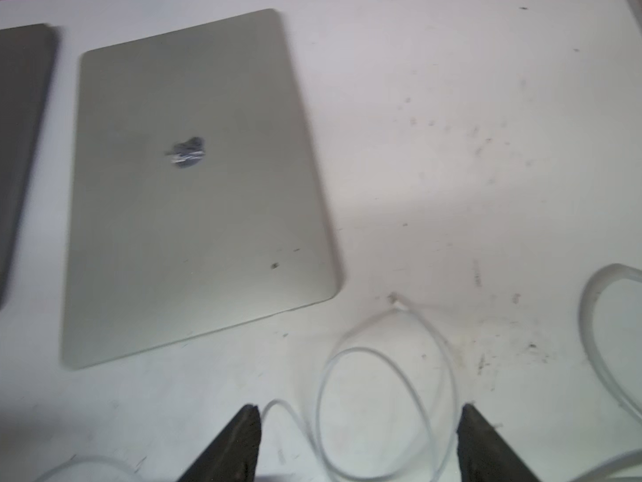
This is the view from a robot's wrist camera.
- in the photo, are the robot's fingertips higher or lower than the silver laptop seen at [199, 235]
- Lower.
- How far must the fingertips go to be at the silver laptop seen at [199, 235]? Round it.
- About 8 in.
